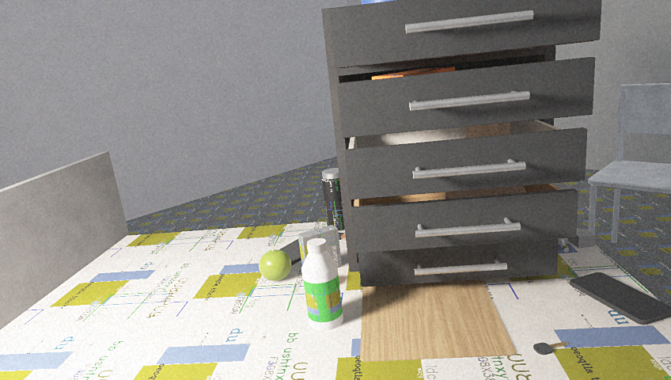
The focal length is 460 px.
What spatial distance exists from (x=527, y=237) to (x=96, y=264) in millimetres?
963

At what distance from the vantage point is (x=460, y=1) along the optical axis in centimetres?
58.5

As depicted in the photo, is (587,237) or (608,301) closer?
(608,301)

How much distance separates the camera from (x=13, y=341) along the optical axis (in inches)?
31.97

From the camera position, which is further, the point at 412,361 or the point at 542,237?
the point at 542,237

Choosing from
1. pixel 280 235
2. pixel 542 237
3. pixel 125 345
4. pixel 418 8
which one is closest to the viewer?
pixel 418 8

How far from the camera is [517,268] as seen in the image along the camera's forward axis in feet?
2.625

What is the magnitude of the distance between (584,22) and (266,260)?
0.654m

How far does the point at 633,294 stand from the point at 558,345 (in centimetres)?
19.5

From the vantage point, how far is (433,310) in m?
0.762

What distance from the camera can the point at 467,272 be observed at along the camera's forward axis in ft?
2.651

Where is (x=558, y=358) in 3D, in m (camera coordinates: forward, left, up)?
(0.622, -0.299, -0.226)

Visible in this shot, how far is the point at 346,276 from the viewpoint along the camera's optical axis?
36.06 inches

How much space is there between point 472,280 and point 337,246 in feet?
0.888

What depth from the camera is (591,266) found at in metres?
0.852

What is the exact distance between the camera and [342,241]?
3.588ft

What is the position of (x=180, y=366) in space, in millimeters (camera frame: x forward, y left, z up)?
(692, 232, -264)
